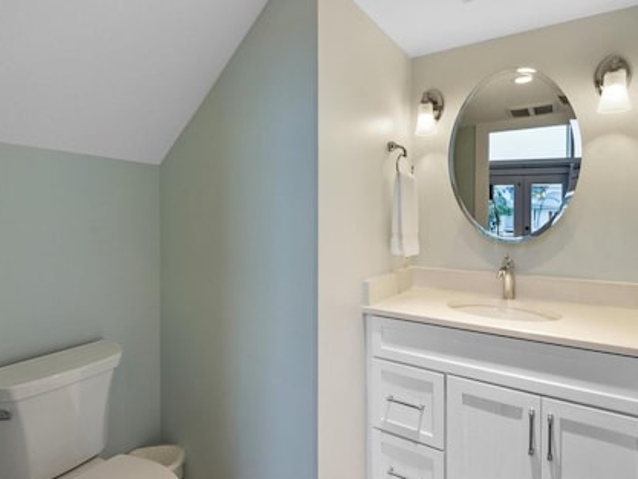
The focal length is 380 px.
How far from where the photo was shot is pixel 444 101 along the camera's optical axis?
1.97 metres

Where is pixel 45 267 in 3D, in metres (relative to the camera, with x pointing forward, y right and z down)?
(1.47, -1.06, 0.10)

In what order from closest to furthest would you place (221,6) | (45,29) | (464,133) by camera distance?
1. (45,29)
2. (221,6)
3. (464,133)

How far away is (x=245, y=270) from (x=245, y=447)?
70 centimetres

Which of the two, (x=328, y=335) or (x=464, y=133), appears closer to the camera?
(x=328, y=335)

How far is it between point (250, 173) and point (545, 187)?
138 centimetres

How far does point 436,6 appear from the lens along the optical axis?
1.53 meters

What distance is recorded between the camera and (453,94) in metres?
1.94

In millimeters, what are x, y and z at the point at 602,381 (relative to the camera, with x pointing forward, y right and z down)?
(1205, 886, 439)

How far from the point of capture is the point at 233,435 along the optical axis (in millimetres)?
1587

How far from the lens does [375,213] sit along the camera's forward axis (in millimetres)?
1702

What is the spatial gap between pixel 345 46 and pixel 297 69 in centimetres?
27

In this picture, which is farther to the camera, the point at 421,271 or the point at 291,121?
the point at 421,271

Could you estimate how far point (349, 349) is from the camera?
1531 millimetres

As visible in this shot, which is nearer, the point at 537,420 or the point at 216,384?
the point at 537,420

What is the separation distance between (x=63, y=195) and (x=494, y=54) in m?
2.07

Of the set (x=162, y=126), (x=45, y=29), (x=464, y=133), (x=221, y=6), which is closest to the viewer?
(x=45, y=29)

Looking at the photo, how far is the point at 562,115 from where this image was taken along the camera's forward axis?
5.62 ft

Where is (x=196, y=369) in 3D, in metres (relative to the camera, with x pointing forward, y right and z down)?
(1.72, -0.54, 0.57)

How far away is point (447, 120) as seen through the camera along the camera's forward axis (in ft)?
6.46

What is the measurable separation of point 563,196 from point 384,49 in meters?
1.09

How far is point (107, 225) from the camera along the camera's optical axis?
1.64 m

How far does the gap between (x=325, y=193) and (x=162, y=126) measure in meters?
0.83
